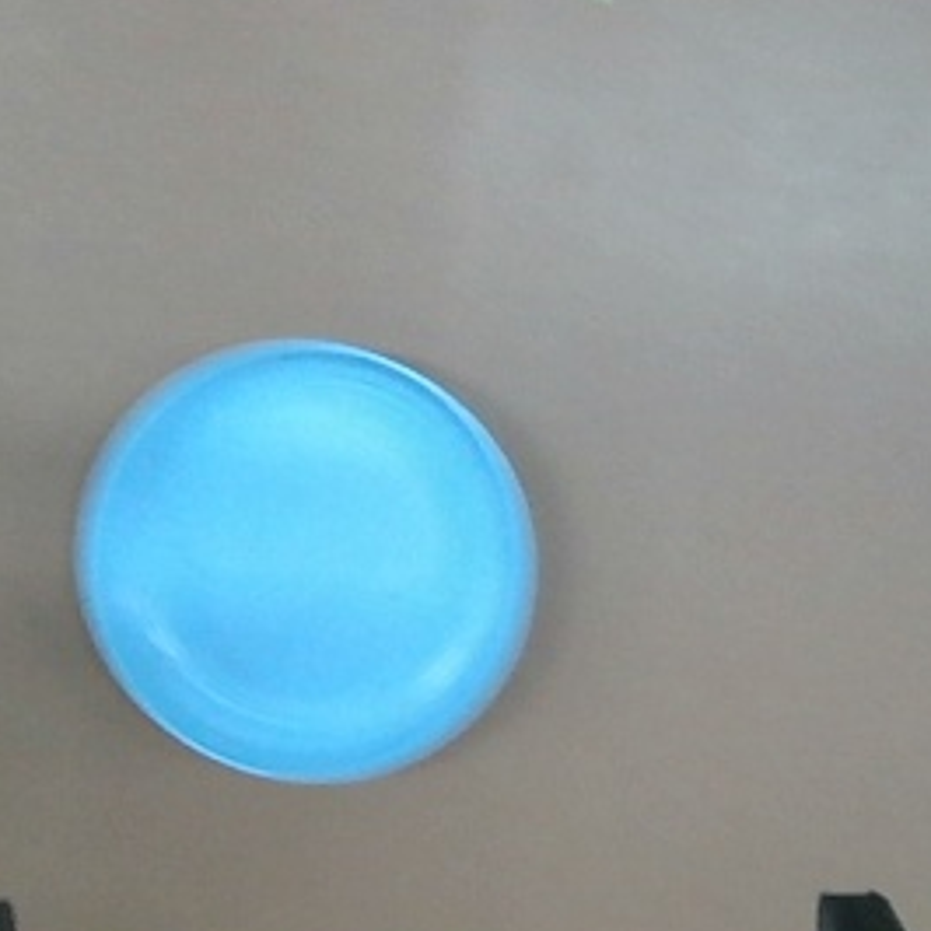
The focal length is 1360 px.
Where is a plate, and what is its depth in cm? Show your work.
Location: (309, 561)
Edges: (146, 399), (470, 724)
Span in pixels = sqrt((470 - 146)**2 + (724 - 399)**2) = 459 px
True span ~ 20.3 cm
Distance from the camera = focal length * true span / span in pixels = 1360 * 20.3 / 459 = 60.1 cm
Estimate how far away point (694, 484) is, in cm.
61.9
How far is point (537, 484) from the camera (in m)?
0.619
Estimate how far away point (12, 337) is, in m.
0.612
